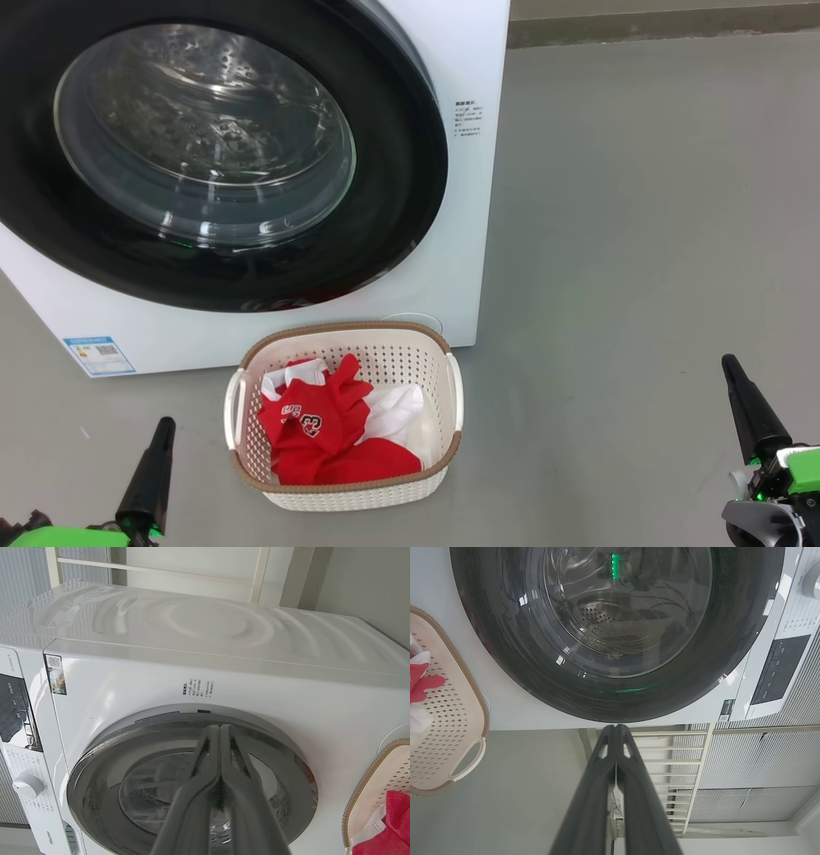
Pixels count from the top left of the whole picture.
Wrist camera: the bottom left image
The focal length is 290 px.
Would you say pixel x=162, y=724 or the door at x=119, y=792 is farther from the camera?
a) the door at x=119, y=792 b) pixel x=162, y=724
a

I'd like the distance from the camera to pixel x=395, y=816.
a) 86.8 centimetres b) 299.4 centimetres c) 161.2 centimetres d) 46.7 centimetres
d

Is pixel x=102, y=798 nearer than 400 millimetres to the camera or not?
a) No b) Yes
a

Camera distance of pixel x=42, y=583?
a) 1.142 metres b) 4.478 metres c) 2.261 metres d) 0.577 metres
a

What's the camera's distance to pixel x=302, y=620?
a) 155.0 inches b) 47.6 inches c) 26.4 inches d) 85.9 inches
c

